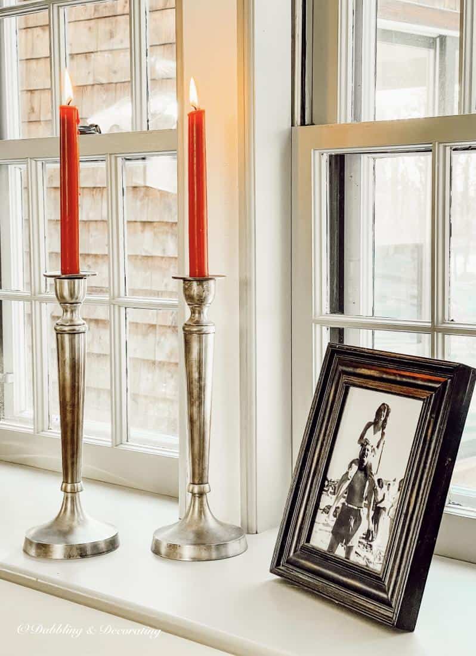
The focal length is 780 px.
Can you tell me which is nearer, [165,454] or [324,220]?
[324,220]

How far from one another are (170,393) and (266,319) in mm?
385

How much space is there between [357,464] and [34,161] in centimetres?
104

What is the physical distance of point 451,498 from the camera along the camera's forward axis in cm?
124

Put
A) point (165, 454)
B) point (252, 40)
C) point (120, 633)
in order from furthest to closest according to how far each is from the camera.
point (165, 454)
point (252, 40)
point (120, 633)

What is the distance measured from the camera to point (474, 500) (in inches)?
48.1

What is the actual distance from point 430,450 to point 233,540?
1.21 ft

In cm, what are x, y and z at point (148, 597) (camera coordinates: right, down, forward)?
(-12, 37, 108)

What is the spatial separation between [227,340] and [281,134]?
1.17ft

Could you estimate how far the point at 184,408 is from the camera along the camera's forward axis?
4.41ft

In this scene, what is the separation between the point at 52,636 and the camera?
1.04 metres

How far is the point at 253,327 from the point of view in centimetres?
129

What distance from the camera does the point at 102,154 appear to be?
160 cm

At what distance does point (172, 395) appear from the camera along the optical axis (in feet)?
5.29

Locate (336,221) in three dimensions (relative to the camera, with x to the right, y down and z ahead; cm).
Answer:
(17, -18, 134)

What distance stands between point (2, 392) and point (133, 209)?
59 centimetres

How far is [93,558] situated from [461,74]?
929mm

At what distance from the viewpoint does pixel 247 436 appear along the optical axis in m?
1.31

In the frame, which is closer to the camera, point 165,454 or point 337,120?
point 337,120

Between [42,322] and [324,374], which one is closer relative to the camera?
[324,374]

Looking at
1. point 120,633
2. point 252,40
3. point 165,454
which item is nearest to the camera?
point 120,633

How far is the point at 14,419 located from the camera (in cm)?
186

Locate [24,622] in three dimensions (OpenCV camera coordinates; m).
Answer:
(-0.29, 0.40, 1.08)
